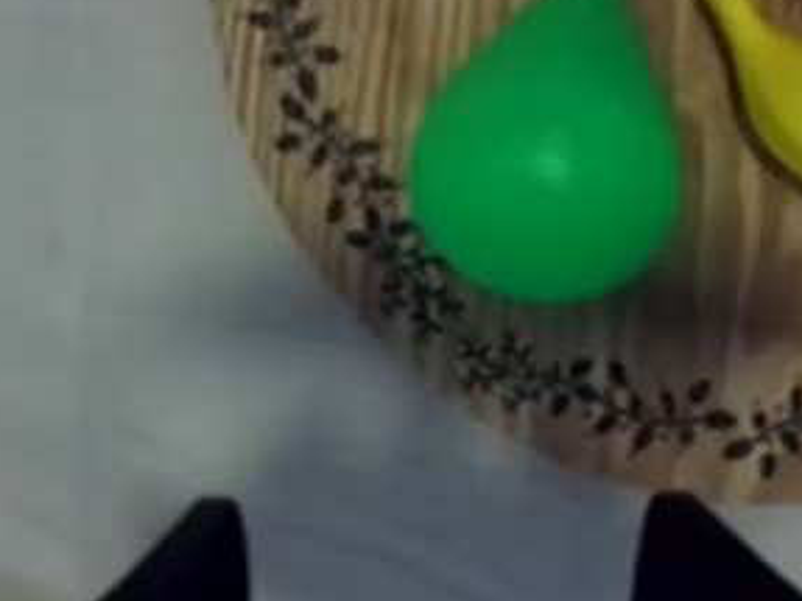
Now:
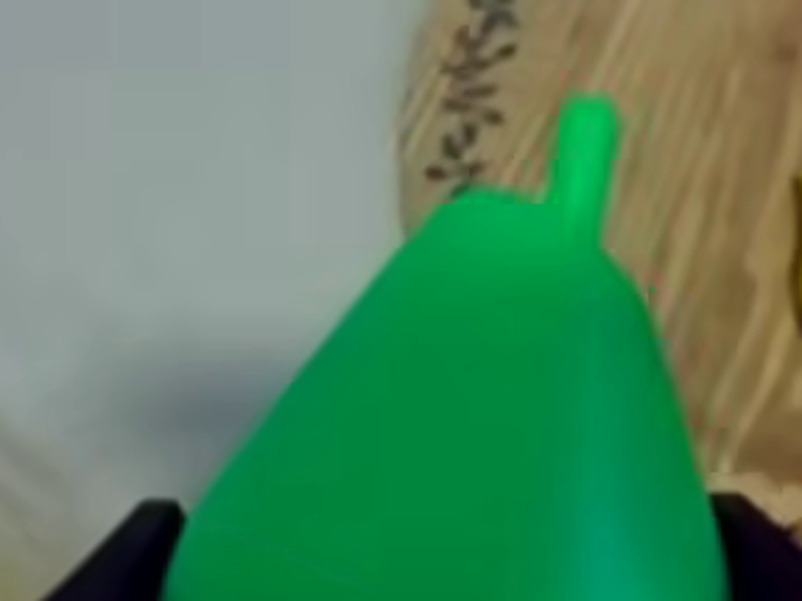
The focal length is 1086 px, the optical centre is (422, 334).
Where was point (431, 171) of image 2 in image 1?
[282, 142]
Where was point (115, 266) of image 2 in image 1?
[13, 364]
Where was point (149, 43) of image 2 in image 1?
out of view
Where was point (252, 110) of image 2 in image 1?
[79, 146]
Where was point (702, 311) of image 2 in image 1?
hidden
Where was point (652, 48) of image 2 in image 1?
out of view
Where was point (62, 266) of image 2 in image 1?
out of view
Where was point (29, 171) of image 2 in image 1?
out of view
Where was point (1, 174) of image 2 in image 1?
out of view
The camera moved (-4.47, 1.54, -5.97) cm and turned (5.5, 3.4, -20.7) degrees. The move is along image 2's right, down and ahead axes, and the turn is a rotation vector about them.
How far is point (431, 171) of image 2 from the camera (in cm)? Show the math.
Same point in image 1: (282, 142)
Lens distortion: small
With the camera's turn undone = (282, 142) rotated by (-5.5, -3.4, 20.7) degrees = (278, 197)
Disparity in x = 278 − 431 = -153 px
Pixels from centre = 278 − 422 = -144 px
Depth = (focal length × move right − pixels from centre × move ahead) / disparity = (1086 × (-4.47) − (-144) × (-5.97)) / (-153) = (-4854.42 − 859.68) / (-153) = -5714.1 / (-153) = 37.3 cm
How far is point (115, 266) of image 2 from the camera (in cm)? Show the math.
Same point in image 1: (13, 364)
Lens distortion: too large to triangulate
Estimated depth ≈ 41.1 cm
